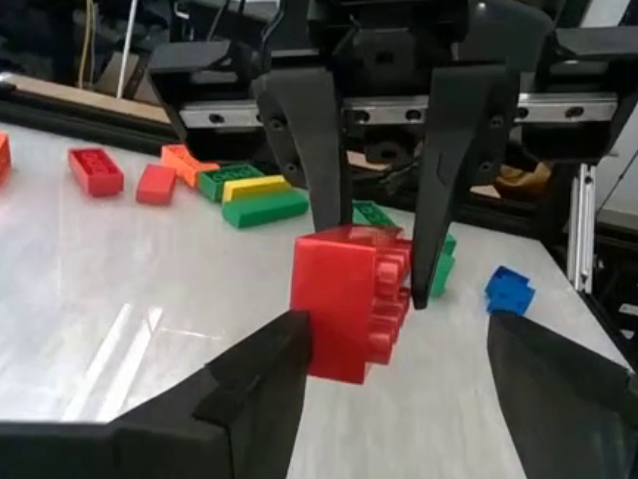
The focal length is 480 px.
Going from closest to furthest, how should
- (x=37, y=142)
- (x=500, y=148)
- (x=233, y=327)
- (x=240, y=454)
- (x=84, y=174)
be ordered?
(x=240, y=454), (x=500, y=148), (x=233, y=327), (x=84, y=174), (x=37, y=142)

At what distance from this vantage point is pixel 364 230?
0.137m

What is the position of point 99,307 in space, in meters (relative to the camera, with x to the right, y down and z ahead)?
(-0.149, 0.046, 0.333)

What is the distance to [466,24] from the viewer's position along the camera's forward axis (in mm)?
170

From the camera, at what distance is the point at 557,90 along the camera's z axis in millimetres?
175

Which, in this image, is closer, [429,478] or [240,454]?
[240,454]

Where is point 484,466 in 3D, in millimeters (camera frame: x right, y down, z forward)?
(101, 138, 283)

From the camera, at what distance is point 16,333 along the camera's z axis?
299 millimetres

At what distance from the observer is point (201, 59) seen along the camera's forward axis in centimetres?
17.8

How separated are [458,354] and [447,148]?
0.832ft

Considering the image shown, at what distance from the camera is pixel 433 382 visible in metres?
0.335

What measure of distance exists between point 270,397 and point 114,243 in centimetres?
36.2

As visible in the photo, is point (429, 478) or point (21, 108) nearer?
point (429, 478)

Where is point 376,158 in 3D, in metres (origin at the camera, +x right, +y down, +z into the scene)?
(0.026, -0.036, 0.214)

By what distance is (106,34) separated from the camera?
6.789 ft

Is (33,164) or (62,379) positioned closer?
(62,379)

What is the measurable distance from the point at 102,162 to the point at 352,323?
43.8 cm

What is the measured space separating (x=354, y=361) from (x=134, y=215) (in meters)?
0.379

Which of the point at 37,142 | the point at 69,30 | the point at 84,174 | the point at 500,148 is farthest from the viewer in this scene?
the point at 69,30

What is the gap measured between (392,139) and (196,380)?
156mm

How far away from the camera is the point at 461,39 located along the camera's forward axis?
17.3 centimetres

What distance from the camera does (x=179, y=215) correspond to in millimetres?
457

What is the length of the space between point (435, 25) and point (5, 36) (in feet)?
8.120
